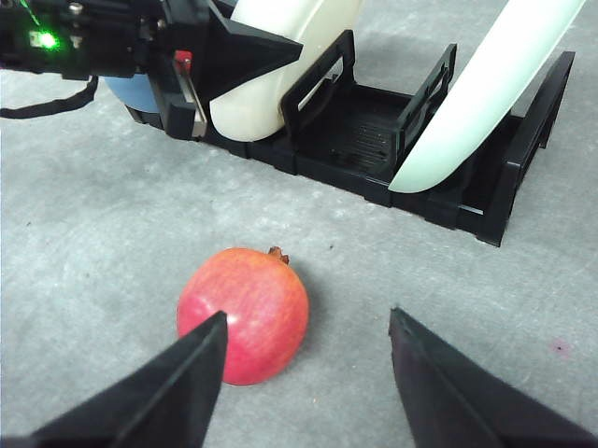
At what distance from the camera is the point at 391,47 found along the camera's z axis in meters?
0.471

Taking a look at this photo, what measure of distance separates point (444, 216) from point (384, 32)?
0.286m

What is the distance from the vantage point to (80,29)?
224 mm

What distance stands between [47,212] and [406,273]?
0.342 meters

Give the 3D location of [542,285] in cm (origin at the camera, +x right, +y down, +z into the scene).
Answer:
(15.1, 4.0, 27.2)

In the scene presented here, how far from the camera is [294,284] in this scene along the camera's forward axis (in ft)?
0.810

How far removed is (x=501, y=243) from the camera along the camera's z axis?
295 mm

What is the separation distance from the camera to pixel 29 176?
17.74 inches

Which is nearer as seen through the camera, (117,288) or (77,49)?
(77,49)

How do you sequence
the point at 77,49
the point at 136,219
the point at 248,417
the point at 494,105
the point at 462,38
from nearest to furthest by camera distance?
the point at 494,105, the point at 77,49, the point at 248,417, the point at 136,219, the point at 462,38

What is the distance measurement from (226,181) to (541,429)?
345 mm

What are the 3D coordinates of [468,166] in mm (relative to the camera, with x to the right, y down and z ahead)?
(100, -35, 262)

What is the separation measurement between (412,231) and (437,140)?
11.8cm

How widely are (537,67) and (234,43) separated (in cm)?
16.8

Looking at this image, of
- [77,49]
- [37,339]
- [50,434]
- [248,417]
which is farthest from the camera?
[37,339]

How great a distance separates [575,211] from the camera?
0.984 feet

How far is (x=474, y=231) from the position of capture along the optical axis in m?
0.302

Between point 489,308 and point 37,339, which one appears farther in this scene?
point 37,339

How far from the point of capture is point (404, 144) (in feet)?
1.016

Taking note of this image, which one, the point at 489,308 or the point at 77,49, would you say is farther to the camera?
the point at 489,308

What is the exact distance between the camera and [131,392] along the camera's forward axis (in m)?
0.080

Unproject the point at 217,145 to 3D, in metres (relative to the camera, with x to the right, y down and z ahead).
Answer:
(-0.089, -0.077, 0.417)

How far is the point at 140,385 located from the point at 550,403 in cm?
23.1
